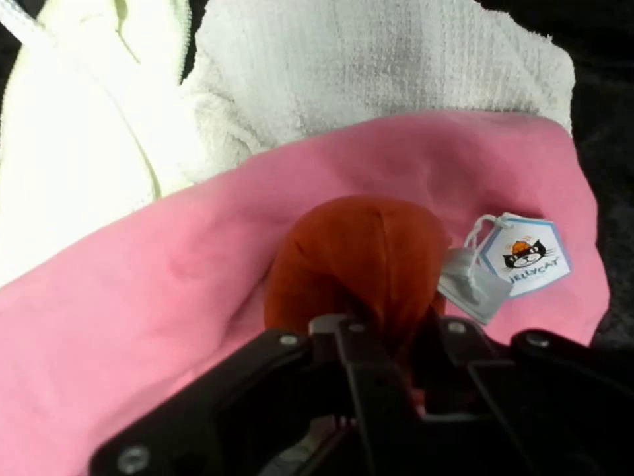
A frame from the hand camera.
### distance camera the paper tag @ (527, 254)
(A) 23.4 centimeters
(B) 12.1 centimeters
(A)

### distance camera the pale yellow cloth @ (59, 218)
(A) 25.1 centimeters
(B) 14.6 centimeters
(A)

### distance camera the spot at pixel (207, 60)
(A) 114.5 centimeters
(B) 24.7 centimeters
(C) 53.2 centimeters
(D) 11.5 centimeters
(B)

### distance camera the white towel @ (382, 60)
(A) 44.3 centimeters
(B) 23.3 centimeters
(B)

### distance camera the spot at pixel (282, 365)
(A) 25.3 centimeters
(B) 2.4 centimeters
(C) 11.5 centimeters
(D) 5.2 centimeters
(C)

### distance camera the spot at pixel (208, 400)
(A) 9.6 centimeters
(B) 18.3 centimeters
(A)

